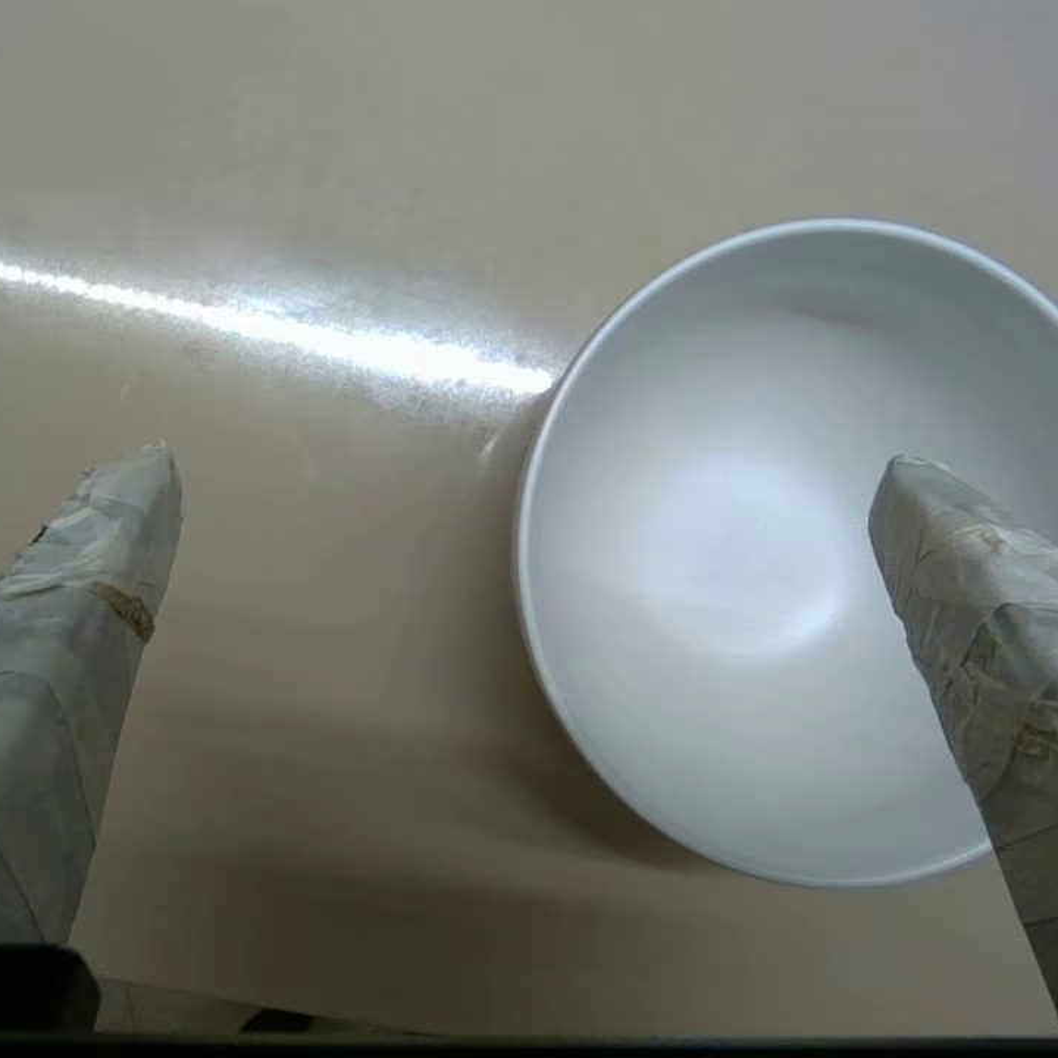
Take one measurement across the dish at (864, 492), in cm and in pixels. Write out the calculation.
Actual size ≈ 11.1 cm
Opposite edges: (627, 805), (1025, 282)
Size in the image = √((1025 − 627)² + (805 − 282)²) = 657 px
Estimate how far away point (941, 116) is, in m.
0.23
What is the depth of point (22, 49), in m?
0.21
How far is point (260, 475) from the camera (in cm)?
21.7
